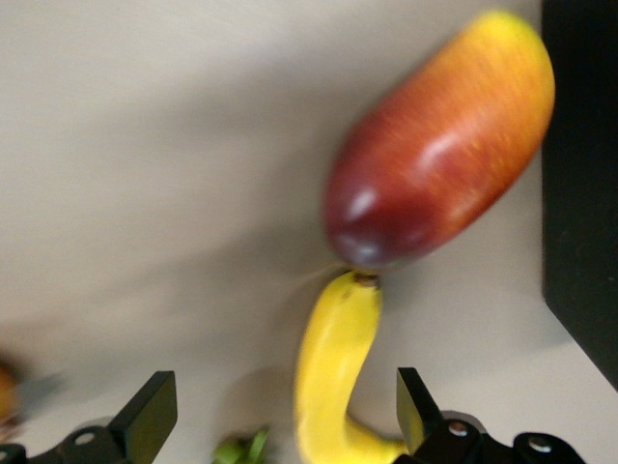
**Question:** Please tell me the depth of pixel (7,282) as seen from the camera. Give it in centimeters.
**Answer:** 20.8cm

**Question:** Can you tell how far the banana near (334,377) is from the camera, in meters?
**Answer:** 0.213m

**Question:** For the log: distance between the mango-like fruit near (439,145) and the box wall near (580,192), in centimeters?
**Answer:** 9.2cm

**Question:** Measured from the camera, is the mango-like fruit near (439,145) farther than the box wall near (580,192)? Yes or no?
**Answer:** no

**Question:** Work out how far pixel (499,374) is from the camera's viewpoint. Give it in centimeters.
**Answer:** 27.8cm

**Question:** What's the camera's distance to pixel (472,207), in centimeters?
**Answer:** 15.0cm

